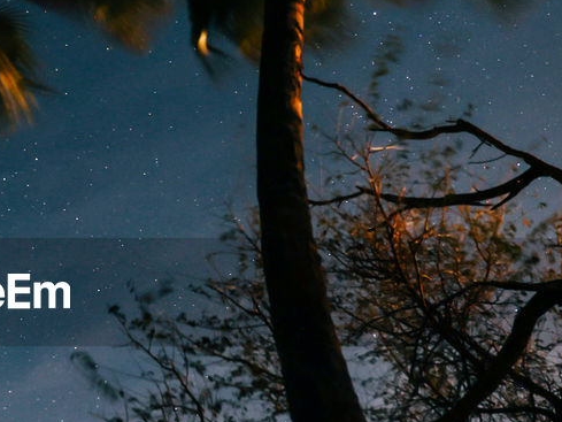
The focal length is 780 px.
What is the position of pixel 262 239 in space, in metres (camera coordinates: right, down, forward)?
(-0.12, 0.16, 4.43)

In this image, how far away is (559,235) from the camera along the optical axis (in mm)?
6933

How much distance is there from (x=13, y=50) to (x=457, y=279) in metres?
5.03

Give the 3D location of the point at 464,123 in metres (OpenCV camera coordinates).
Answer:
(1.33, -0.63, 6.44)

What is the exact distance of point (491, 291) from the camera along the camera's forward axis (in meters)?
6.63

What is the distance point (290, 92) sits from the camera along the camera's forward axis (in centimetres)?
508

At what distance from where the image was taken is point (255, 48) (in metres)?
8.70

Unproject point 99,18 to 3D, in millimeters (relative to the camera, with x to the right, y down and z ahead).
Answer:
(-1931, -2029, 8294)

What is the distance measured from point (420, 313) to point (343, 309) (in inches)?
26.7

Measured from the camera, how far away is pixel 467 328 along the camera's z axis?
655cm

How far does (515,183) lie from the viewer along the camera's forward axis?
627 cm

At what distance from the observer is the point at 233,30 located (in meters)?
8.68

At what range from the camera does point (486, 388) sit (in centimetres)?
565

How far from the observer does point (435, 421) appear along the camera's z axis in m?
5.95
